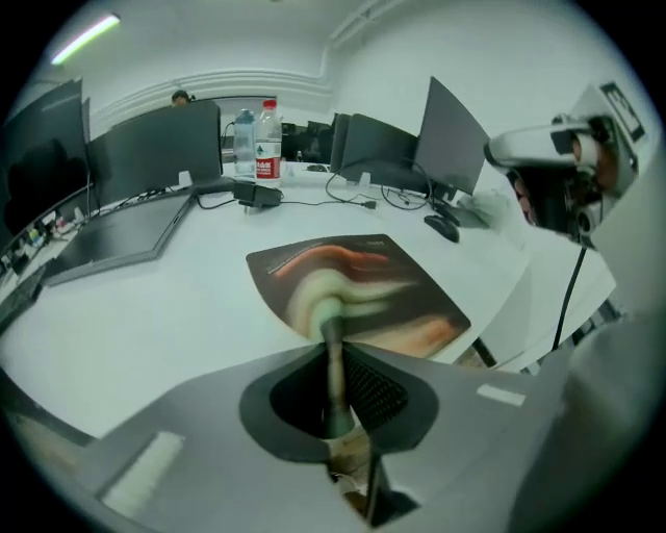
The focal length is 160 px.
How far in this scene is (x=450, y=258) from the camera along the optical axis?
0.884 feet

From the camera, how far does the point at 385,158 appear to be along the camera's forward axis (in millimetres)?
521

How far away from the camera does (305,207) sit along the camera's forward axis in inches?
12.44

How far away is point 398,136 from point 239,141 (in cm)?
60.5

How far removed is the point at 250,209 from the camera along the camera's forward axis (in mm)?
276

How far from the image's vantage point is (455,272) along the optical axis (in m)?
0.24

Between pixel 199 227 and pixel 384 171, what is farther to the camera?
pixel 384 171

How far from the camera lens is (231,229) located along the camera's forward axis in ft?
0.72

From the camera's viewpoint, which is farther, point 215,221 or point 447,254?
point 447,254

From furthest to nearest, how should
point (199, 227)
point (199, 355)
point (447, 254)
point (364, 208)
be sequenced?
1. point (364, 208)
2. point (447, 254)
3. point (199, 227)
4. point (199, 355)

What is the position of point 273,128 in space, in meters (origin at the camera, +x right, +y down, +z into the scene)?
(-0.128, -0.308, 0.273)

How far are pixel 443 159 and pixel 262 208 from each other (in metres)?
0.69

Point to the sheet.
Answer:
[359, 280]

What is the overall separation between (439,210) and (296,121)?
328.4 cm

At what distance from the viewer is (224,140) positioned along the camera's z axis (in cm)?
200.3

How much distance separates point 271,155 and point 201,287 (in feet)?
1.07

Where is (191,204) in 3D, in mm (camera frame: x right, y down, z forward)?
(-306, -135, 267)

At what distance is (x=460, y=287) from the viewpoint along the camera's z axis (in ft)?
0.68
